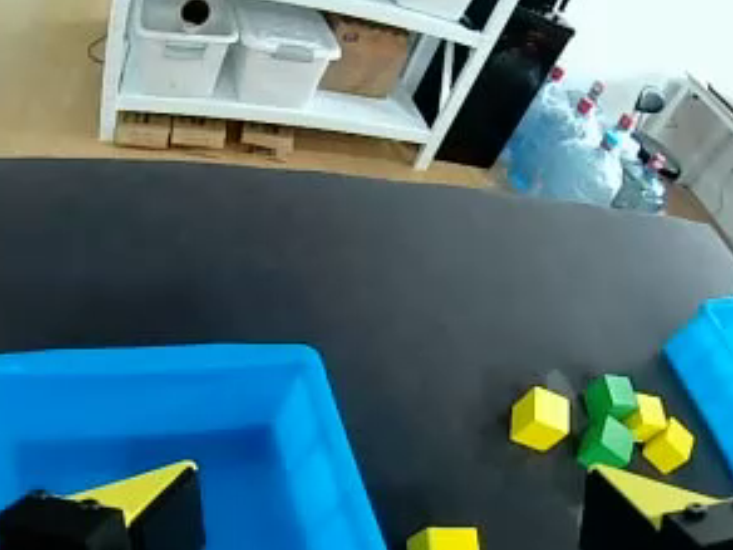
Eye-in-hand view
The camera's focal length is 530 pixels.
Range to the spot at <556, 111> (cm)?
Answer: It's about 175.4 cm away.
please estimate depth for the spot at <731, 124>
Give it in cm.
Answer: That's 217.7 cm.
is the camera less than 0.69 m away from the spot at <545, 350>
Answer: Yes.
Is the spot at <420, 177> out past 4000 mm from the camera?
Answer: No.
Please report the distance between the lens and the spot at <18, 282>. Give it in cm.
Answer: The camera is 28.6 cm from the spot at <18, 282>.
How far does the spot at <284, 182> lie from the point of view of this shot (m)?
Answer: About 0.443 m.
